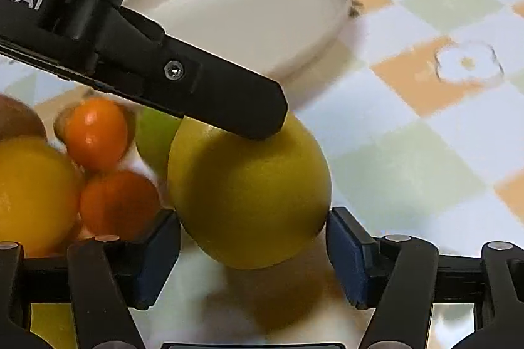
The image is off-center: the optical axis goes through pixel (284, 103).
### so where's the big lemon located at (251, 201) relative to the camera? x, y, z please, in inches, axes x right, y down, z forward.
(0.0, 1.0, 4.9)

